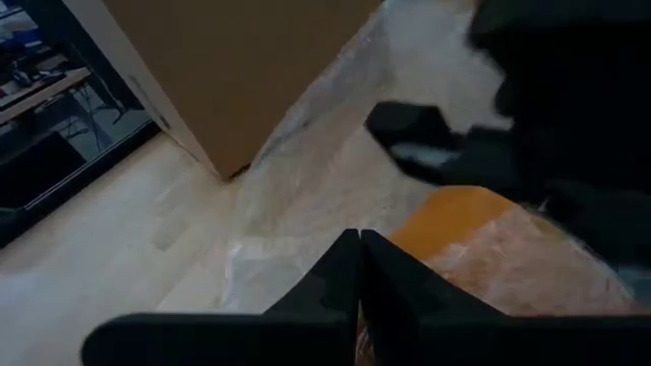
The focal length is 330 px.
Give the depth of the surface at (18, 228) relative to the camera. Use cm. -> That's 37.1 cm.
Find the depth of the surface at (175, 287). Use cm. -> I'd estimate 22.8 cm.
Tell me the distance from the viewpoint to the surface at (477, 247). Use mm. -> Somewhere near 94 mm.
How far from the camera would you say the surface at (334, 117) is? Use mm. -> It's roughly 305 mm from the lens.
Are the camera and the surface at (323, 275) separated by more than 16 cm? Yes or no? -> no
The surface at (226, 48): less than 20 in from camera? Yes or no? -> yes
